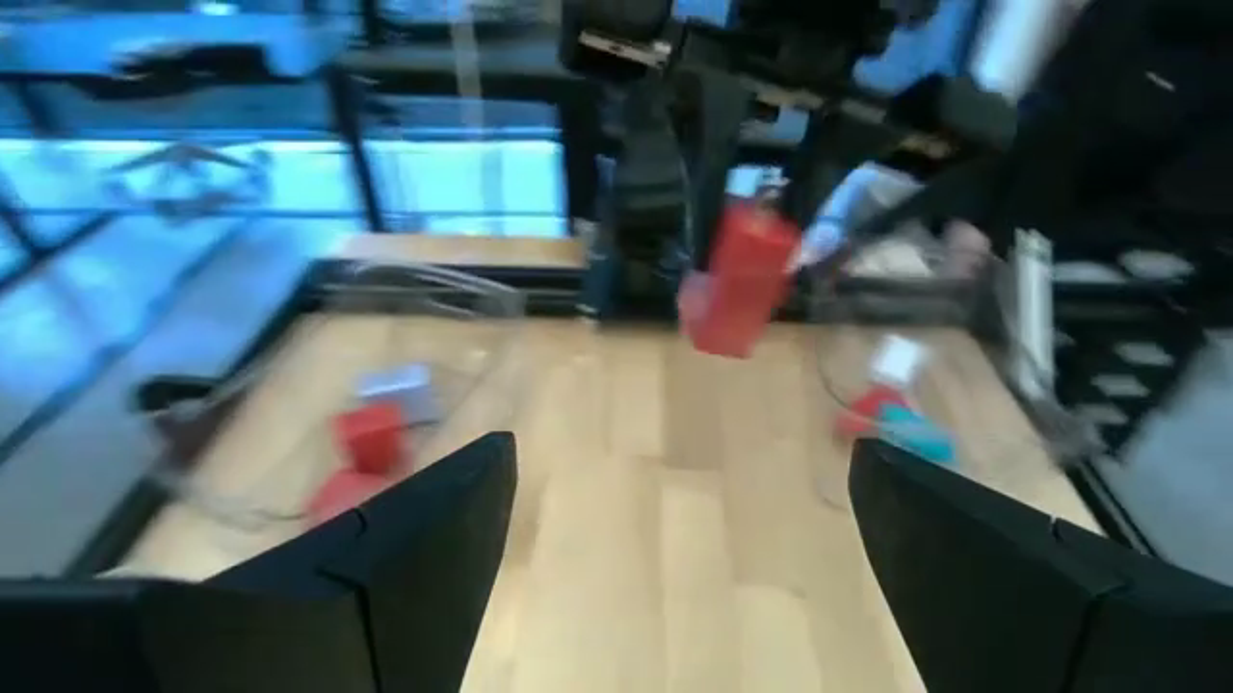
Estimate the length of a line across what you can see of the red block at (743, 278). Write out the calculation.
True size ≈ 6.7 cm
Edges: (710, 353), (773, 212)
Size in the image = √((773 - 710)² + (353 - 212)²) = 154 px
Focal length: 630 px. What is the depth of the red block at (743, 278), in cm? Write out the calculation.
Distance from the camera = focal length · true size / size in the image = 630 · 6.7 / 154 = 27.4 cm
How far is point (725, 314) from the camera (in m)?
0.268
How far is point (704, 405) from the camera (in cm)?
56.4
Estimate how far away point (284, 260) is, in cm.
234.4
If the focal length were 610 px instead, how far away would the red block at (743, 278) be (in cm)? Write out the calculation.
Distance from the camera = focal length · true size / size in the image = 610 · 6.7 / 154 = 26.5 cm
